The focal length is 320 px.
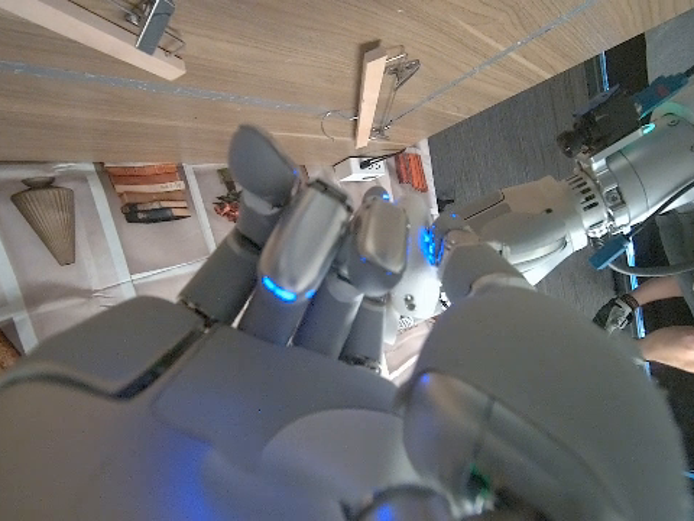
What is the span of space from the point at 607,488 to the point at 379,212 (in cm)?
6.8

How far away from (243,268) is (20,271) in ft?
2.08

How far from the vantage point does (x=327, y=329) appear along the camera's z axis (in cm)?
10.1

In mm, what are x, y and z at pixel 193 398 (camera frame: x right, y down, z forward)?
(-28, 23, 57)

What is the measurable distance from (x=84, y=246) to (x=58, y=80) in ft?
0.96

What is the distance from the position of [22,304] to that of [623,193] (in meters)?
0.76

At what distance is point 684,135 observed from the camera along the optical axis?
209mm

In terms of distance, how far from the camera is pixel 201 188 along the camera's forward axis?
0.69 metres

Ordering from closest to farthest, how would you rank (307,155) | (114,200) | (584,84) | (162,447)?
(162,447) → (114,200) → (307,155) → (584,84)

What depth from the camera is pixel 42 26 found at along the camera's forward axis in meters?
0.28

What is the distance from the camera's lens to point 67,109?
40.1 centimetres

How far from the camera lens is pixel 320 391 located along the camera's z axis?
63 millimetres

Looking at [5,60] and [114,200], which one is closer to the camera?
[5,60]

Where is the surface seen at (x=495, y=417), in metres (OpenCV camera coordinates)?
(0.021, 0.021, 0.045)

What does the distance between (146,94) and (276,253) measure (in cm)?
45.4

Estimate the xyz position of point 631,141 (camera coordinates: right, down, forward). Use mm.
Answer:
(181, -70, 214)

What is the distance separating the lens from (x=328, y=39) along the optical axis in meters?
0.39

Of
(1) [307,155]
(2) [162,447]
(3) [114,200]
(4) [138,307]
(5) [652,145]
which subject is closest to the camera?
(2) [162,447]

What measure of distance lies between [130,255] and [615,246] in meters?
0.69

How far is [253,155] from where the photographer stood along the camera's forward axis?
0.08m

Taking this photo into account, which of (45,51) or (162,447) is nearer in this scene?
(162,447)

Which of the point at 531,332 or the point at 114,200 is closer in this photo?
the point at 531,332

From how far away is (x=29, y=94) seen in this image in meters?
0.36
